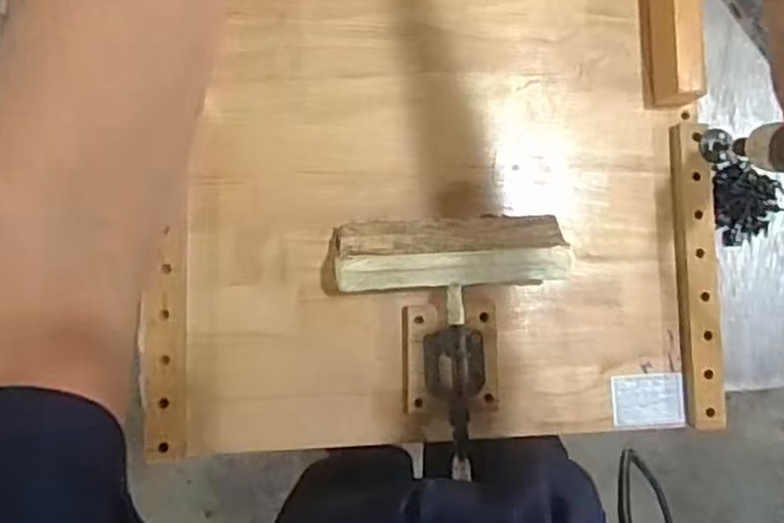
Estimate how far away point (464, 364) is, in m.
0.631
